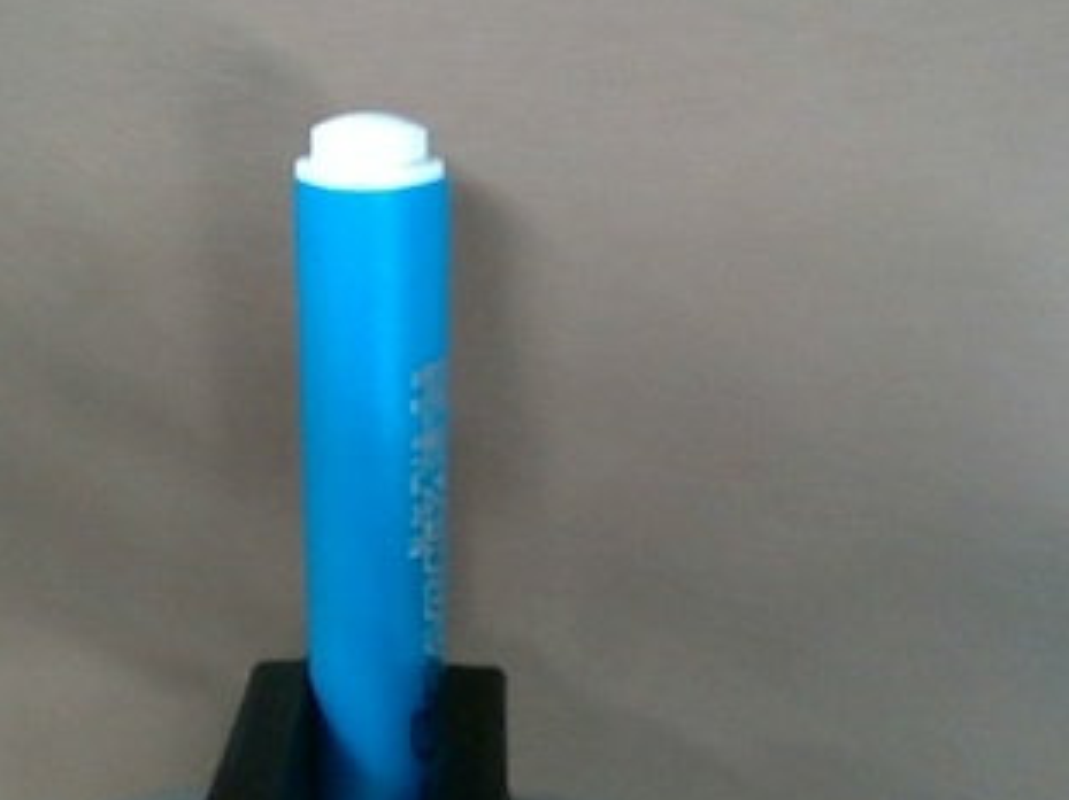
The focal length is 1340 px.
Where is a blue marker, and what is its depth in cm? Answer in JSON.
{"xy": [370, 177], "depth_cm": 12.0}
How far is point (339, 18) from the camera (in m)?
0.16
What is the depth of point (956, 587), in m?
0.17
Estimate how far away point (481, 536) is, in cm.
16.8
